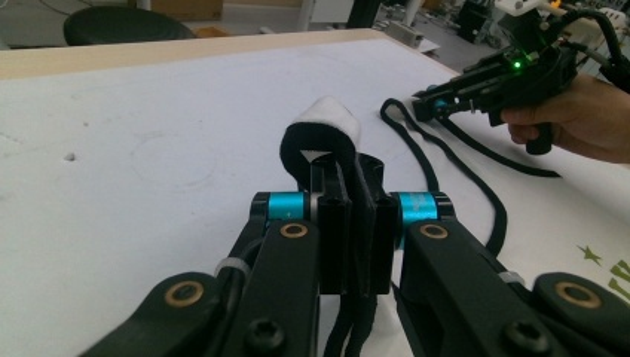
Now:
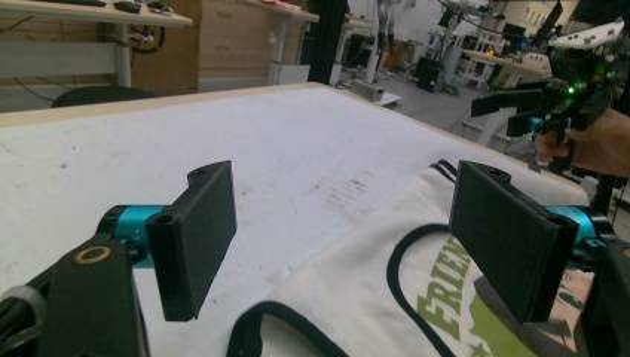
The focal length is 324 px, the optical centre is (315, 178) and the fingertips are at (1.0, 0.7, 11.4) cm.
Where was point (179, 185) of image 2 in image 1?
[237, 195]
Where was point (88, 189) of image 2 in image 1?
[107, 205]
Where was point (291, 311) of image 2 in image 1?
out of view
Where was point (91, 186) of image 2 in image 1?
[111, 199]
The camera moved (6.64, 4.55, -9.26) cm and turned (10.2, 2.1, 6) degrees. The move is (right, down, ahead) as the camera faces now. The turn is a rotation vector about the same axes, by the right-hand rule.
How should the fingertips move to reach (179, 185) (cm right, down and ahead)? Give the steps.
Same point in image 1: (237, 195)
Lens distortion: small
Without the rotation = (237, 195) rotated by (-10.2, -2.1, -6) degrees = (227, 264)
Shift in y = 264 − 185 = 79 px
Pixels from centre = 264 − 178 = 86 px
Depth = (focal length × move down − pixels from centre × move ahead) / shift = (324 × 4.55 − 86 × (-9.26)) / 79 = (1474.2 − (-796.36)) / 79 = 2270.56 / 79 = 28.7 cm
Right of the camera = (x − centre x) × depth / focal length = (179 − 315) × 28.7 / 324 = -12.0 cm
Down from the camera = (y − centre y) × depth / focal length = (185 − 178) × 28.7 / 324 = 0.6 cm
From the fingertips = (right, down, depth) − fingertips = (-12.0, 0.6, 28.7) − (1.0, 0.7, 11.4) = (-13.0, -0.1, 17.3) cm
Would closing now pinch that exact spot? no
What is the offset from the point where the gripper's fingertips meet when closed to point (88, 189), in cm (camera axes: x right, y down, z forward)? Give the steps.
Same point in image 1: (107, 205)
Lens distortion: small
Without the rotation = (107, 205) rotated by (-10.2, -2.1, -6) degrees = (89, 290)
Shift in y = 290 − 189 = 101 px
Pixels from centre = 290 − 178 = 112 px
Depth = (focal length × move down − pixels from centre × move ahead) / shift = (324 × 4.55 − 112 × (-9.26)) / 101 = (1474.2 − (-1037.12)) / 101 = 2511.32 / 101 = 24.9 cm
Right of the camera ≈ -17.6 cm
Down from the camera ≈ 0.9 cm
From the fingertips = (right, down, depth) − fingertips = (-17.6, 0.9, 24.9) − (1.0, 0.7, 11.4) = (-18.6, 0.2, 13.5) cm
Would closing now pinch that exact spot? no
